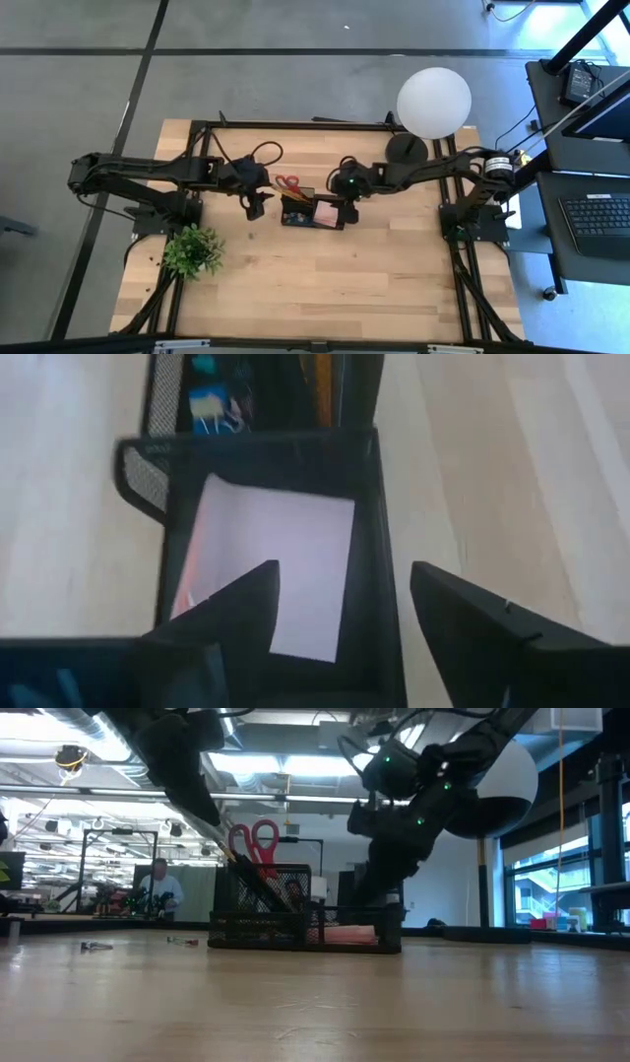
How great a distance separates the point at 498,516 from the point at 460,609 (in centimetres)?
9.8

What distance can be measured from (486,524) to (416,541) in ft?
0.112

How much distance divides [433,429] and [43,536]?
214 millimetres

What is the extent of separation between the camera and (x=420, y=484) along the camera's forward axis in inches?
6.38

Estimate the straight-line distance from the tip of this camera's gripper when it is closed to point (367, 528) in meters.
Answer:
0.046

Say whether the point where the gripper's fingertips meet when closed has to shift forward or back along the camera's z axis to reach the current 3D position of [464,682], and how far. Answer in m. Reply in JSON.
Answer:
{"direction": "back", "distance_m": 0.033}

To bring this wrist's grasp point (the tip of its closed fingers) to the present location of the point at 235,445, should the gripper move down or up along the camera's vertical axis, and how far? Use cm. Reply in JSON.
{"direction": "up", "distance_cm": 5.2}

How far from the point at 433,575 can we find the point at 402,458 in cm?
9.2

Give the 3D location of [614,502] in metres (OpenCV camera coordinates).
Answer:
(0.142, -0.013, 0.151)

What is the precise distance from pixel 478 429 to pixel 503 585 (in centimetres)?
8.1

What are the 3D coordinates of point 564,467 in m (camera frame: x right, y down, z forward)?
(0.124, -0.031, 0.158)

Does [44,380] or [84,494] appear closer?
[84,494]

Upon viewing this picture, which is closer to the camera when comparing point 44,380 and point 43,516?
point 43,516

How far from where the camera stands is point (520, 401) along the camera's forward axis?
0.171 metres

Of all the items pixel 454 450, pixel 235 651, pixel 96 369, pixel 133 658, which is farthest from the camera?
pixel 96 369

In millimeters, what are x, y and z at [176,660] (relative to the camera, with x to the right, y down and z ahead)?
(-21, 20, 48)

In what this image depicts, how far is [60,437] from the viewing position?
18.7 centimetres

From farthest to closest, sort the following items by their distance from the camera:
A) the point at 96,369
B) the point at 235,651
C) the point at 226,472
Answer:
the point at 96,369 → the point at 226,472 → the point at 235,651

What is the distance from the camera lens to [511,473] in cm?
16.0

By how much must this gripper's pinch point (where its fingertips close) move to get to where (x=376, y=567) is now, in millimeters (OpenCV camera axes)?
(17, -2, 37)

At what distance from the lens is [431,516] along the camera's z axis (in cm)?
15.7

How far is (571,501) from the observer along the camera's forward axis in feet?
0.504

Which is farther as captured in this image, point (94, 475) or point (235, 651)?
point (94, 475)

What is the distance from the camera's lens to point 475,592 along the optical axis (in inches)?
3.14

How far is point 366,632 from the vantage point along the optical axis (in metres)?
0.140

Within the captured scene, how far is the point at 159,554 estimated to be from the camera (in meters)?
0.160

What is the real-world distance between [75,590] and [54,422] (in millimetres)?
106
